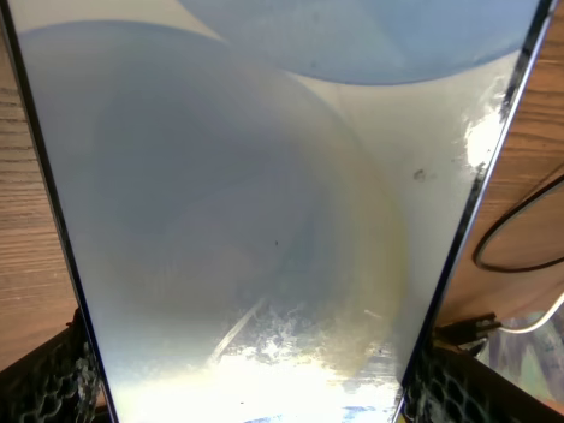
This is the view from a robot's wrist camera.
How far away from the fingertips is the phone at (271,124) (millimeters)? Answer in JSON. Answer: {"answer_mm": 56}
